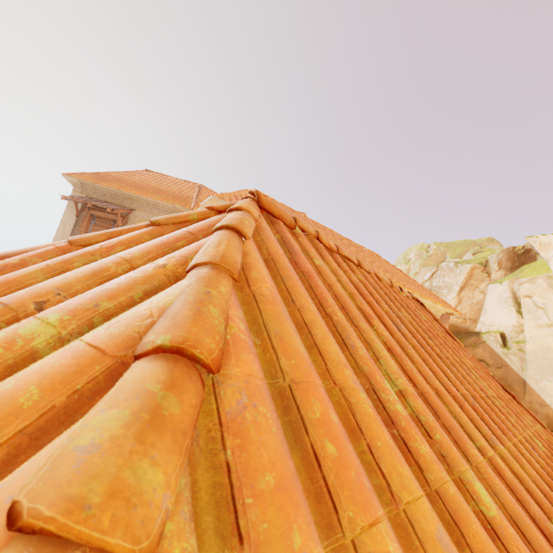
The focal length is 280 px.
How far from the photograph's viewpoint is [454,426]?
140 centimetres

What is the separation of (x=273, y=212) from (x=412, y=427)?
157 cm

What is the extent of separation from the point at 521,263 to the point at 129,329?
21972mm

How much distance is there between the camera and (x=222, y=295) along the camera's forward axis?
2.86 feet

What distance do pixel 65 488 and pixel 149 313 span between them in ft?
1.45

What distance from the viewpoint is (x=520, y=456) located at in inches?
69.4

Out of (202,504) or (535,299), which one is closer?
(202,504)

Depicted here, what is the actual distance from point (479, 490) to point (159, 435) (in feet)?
4.26

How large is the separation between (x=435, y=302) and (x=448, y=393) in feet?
35.3

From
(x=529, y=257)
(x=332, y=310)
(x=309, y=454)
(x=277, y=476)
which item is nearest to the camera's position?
(x=277, y=476)

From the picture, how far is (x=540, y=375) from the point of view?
40.8 feet

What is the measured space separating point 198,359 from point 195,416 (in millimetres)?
120

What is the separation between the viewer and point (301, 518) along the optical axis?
533 millimetres

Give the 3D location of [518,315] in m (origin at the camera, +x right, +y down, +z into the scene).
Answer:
(12.77, 2.08, 14.62)

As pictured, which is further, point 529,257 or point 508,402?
point 529,257

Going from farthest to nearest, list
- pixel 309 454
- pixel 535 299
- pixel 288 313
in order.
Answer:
pixel 535 299, pixel 288 313, pixel 309 454

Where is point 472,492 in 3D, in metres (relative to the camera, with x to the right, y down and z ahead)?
(0.75, 0.83, 1.06)

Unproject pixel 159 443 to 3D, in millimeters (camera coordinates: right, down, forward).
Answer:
(-187, 267, 441)

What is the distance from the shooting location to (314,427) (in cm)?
75

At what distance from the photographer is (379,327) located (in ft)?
6.00

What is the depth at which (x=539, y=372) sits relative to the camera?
12516 mm

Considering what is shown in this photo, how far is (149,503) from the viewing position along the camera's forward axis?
38cm

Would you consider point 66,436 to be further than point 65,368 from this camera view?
No
